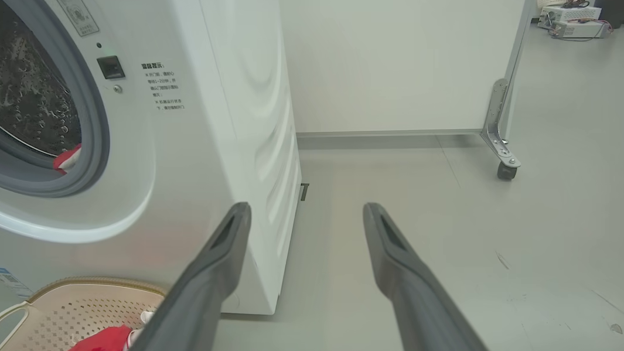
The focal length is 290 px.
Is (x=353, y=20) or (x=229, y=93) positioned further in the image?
(x=353, y=20)

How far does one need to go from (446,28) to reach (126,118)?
767 millimetres

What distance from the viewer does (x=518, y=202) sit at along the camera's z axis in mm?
760

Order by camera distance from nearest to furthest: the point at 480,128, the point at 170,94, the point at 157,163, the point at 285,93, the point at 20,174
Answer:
the point at 170,94, the point at 157,163, the point at 20,174, the point at 285,93, the point at 480,128

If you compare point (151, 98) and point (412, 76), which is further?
point (412, 76)

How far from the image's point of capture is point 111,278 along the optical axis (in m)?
0.455

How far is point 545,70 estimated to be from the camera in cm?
156.9

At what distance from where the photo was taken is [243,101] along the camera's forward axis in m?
0.378

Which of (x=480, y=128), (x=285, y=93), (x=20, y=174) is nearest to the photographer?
(x=20, y=174)

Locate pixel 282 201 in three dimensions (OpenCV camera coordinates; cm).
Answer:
(-6.1, 5.5, 59.8)

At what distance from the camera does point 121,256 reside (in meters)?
0.426

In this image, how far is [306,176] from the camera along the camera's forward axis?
91.4 cm

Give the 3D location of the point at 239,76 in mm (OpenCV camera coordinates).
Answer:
(-92, -126, 366)

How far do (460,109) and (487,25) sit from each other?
0.231 metres

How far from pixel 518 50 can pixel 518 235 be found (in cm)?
46.7

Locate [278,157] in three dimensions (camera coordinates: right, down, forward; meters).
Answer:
(-0.065, -0.034, 0.560)

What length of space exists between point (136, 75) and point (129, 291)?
0.367m

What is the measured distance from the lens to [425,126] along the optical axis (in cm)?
93.2

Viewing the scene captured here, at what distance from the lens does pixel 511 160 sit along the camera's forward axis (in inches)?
32.54

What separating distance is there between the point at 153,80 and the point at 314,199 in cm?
59.9

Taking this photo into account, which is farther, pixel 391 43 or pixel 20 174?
pixel 391 43

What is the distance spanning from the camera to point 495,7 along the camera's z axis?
707mm

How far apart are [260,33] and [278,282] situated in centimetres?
43.3
